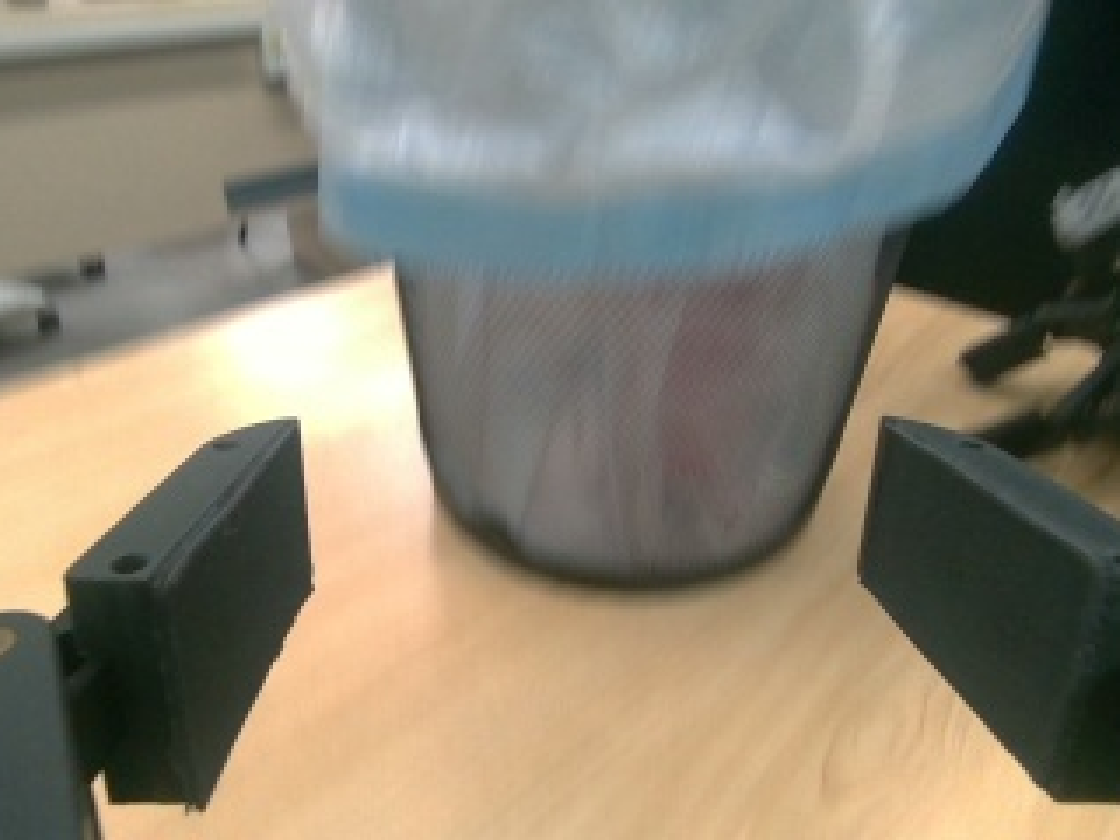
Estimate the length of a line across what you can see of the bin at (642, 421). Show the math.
Physical size ≈ 16.9 cm
Opposite edges: (424, 433), (847, 405)
Apparent size = √((847 − 424)² + (433 − 405)²) = 424 px
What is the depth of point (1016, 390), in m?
0.44
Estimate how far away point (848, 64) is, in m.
0.18
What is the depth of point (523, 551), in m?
0.32
